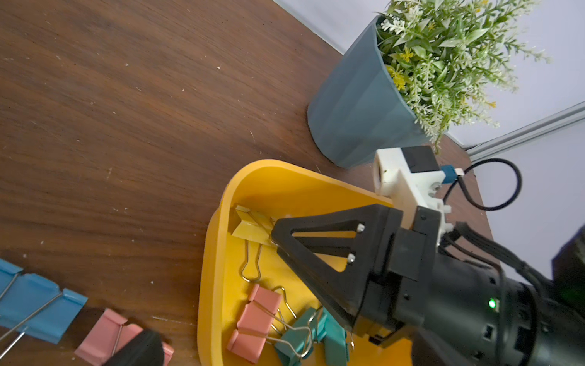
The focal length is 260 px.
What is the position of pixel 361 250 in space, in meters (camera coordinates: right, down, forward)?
(0.042, 0.039, 0.161)

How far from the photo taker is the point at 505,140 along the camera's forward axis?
660mm

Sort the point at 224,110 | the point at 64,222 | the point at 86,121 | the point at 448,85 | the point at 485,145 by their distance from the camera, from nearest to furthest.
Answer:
1. the point at 64,222
2. the point at 86,121
3. the point at 448,85
4. the point at 224,110
5. the point at 485,145

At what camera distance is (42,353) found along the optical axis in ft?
0.46

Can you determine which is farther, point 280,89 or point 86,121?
point 280,89

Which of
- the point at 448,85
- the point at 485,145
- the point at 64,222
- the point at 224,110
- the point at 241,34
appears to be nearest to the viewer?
the point at 64,222

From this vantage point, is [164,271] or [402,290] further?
[164,271]

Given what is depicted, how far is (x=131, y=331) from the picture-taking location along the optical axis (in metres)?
0.16

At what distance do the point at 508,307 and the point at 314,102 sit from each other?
260mm

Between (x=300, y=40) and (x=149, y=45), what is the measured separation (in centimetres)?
22.4

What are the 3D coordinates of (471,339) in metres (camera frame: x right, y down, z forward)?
(0.094, 0.077, 0.139)

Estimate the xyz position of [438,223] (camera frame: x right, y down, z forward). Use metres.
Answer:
(0.082, 0.022, 0.150)

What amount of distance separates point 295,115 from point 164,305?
244mm

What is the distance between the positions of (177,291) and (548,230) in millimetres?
741

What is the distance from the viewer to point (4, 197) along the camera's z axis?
0.15 m

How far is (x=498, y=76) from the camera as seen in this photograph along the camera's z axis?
227 mm

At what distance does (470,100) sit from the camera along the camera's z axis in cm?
24.3

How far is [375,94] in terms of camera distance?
251 mm

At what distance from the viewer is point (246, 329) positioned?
20.1 cm

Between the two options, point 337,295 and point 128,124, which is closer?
point 337,295

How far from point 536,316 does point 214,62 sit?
1.043 feet

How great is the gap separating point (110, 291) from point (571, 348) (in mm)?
258

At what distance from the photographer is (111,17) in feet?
0.76
